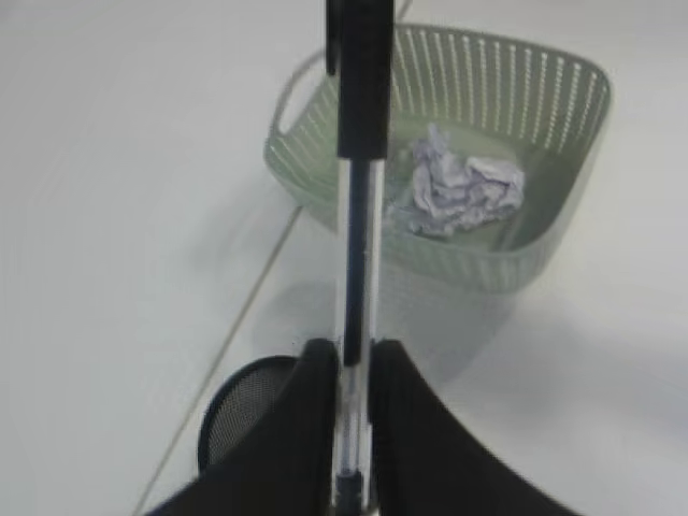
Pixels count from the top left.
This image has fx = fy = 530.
The point at (385, 431) lies at roughly 3.7 inches from the camera.
Between the point at (153, 332) and the point at (677, 488), the lens is nearest to the point at (677, 488).
The estimated depth of the point at (622, 264) from the camera is 14.5 inches.
The point at (246, 378) appears at a camera distance of 12.1 inches.
In the depth comparison of the point at (122, 30) and the point at (496, 195), the closer one is the point at (496, 195).
